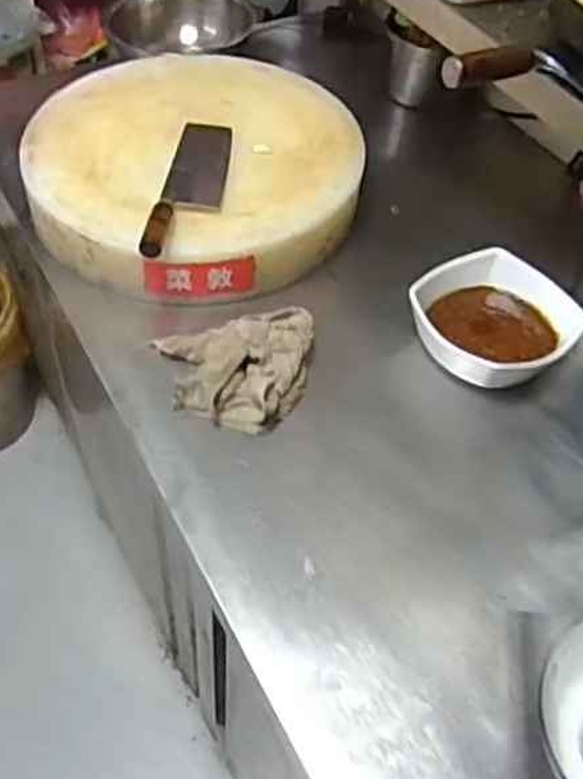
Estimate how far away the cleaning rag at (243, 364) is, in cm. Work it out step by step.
Endpoints: (150, 345), (314, 345)
Physical span ≈ 19.3 cm
Span in the image = 314 - 150 = 164 px
Focal length ≈ 780 px
Distance = focal length · physical span / span in the image = 780 · 19.3 / 164 = 91.8 cm
